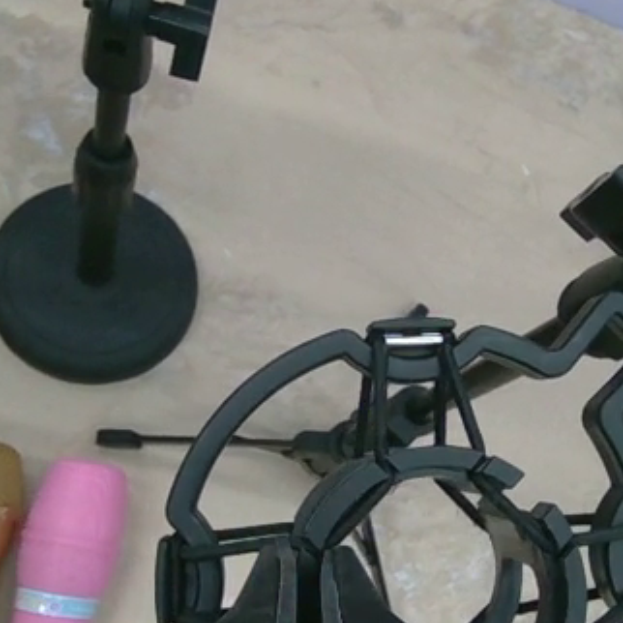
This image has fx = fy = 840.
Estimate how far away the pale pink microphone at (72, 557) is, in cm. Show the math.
True span ≈ 4.3 cm
Edges: (19, 548), (114, 565)
Span in pixels = √((114 - 19)² + (565 - 548)²) = 97 px
Distance from the camera = focal length · true span / span in pixels = 840 · 4.3 / 97 = 37.2 cm
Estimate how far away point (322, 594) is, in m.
0.112
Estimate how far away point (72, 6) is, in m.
0.490
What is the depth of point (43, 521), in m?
0.382
